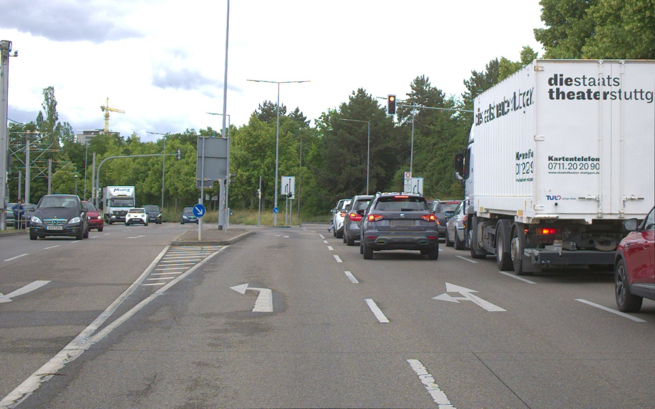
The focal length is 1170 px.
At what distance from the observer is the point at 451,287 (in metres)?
18.7

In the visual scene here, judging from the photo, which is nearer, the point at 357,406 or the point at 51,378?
the point at 357,406

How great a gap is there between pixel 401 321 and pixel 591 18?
34.6 m

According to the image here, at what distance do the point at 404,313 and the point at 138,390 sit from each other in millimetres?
6158

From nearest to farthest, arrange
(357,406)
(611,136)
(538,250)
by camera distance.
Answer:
(357,406) → (611,136) → (538,250)

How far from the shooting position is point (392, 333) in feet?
40.8

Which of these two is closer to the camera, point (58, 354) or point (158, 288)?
point (58, 354)

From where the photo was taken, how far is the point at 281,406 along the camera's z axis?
823cm

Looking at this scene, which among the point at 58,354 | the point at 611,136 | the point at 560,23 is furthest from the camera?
the point at 560,23

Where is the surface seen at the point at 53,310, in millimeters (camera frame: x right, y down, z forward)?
(-3407, 1368, 14624)

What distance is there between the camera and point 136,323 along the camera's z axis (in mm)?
13195

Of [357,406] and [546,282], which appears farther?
[546,282]

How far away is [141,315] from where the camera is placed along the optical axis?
46.2 ft

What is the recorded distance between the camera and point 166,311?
47.7 ft

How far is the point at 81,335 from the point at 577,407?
230 inches

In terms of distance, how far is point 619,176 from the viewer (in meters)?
19.1

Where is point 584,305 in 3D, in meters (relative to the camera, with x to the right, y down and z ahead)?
(3.48, 1.41, 15.69)

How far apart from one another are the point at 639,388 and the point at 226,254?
1975cm

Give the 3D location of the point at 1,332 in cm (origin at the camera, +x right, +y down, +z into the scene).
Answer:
(-342, 139, 1235)

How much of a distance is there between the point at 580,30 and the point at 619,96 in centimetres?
2713

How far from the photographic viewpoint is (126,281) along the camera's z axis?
1938 centimetres

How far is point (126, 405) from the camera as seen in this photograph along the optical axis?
26.8 ft

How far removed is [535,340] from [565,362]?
1.68 meters
